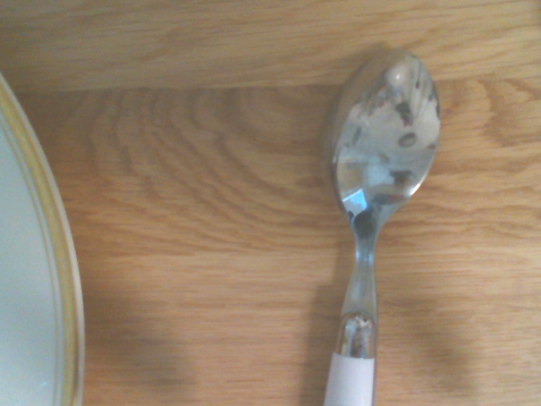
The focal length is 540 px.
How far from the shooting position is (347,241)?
168 mm

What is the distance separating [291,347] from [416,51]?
9.9 centimetres

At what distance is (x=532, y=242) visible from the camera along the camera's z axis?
16.8 cm

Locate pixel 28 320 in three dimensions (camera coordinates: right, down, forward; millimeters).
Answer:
(-64, 31, 146)

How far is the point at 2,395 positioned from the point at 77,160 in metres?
0.069

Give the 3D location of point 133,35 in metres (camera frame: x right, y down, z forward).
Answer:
(-0.042, -0.052, 0.169)

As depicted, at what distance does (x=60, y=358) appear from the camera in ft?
0.469

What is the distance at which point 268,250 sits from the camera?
0.168m

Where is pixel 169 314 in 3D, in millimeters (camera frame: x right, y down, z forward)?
(-31, 34, 168)

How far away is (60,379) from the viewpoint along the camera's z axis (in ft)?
0.469

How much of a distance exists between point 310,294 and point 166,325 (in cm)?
4.5

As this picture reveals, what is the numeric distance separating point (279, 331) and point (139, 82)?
0.088 meters

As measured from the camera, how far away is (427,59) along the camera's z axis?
16.8 cm

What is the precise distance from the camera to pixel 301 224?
16.8 centimetres

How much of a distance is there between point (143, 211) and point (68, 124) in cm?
3.5

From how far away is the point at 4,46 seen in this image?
16.9cm

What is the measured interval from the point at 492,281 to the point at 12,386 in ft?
0.462

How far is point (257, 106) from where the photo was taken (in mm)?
168
